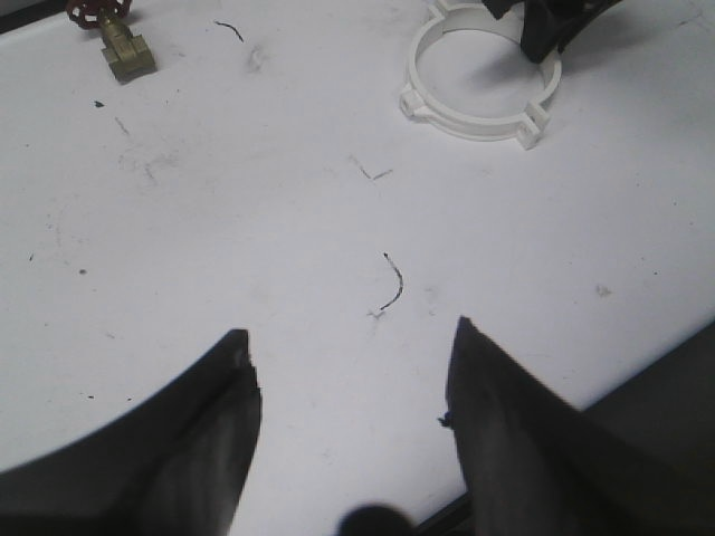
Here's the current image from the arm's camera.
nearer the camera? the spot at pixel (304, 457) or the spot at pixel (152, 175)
spot at pixel (304, 457)
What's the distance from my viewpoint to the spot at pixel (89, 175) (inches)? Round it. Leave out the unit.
16
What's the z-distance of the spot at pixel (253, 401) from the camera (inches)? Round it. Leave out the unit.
4
